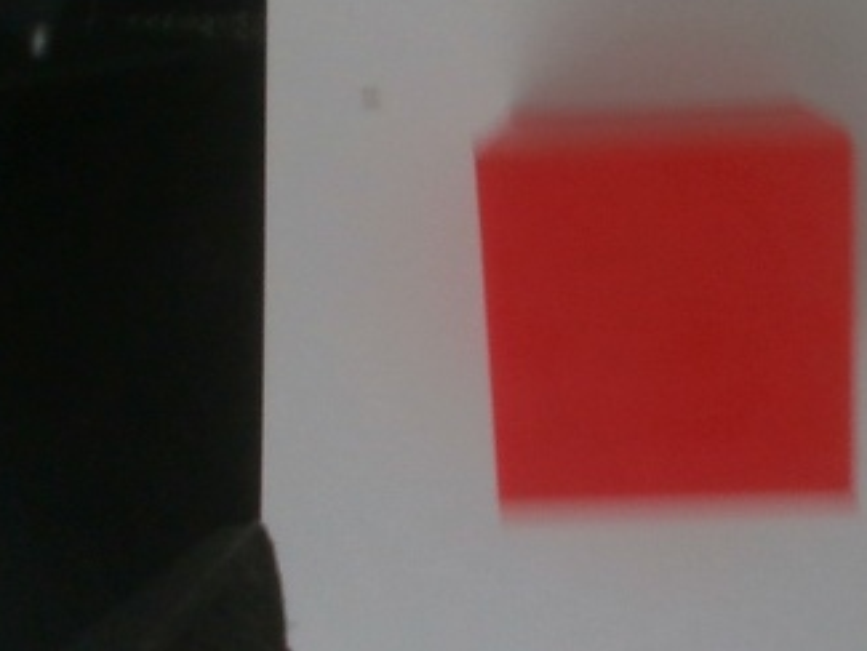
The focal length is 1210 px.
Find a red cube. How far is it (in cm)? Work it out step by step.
Location: (670, 313)
Edge pixels: (486, 309), (851, 303)
Apparent size = sqrt((851 - 486)**2 + (309 - 303)**2) = 365 px
Real size ~ 4.9 cm
Depth = focal length * real size / apparent size = 1210 * 4.9 / 365 = 16.2 cm
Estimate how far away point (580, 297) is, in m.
0.161
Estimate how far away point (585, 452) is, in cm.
16.5
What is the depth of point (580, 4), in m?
0.211
